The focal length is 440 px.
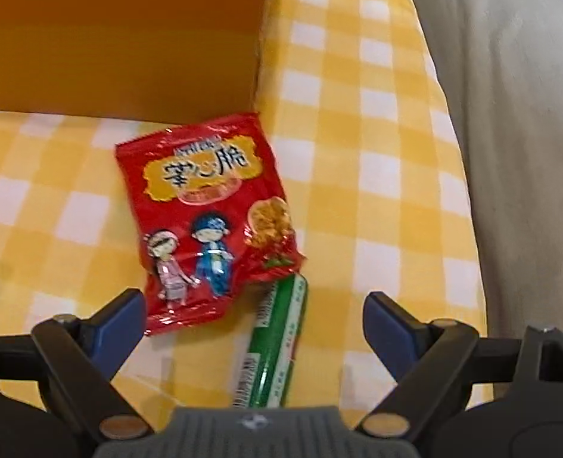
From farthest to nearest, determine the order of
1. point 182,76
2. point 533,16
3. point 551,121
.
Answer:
point 533,16
point 551,121
point 182,76

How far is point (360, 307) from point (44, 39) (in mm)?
228

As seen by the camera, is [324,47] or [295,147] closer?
[295,147]

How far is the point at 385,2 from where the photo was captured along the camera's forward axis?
1.223 ft

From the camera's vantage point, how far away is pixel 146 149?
0.249 meters

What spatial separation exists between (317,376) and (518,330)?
0.800 ft

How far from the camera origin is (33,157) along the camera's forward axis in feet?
0.821

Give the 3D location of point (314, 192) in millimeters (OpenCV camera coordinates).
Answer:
(19, -21, 262)

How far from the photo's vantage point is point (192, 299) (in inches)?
7.99

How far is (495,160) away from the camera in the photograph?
1.440 ft

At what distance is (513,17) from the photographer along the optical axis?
46.1 cm

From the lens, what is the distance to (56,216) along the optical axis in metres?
0.236

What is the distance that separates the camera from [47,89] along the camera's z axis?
9.66 inches

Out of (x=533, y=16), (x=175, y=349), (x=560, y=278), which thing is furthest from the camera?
(x=533, y=16)

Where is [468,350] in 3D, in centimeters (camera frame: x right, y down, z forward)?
(3.8, 2.5, 8.3)

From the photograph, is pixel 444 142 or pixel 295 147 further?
pixel 444 142

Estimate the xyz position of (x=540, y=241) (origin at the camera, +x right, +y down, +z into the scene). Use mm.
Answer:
(239, 16, 365)

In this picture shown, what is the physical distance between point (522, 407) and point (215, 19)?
207mm

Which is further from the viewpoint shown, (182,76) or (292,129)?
(292,129)

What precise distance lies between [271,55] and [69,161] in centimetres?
16.4

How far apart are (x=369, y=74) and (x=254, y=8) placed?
0.481 ft

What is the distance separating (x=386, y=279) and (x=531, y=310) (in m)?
0.202

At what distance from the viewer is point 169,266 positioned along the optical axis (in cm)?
20.6
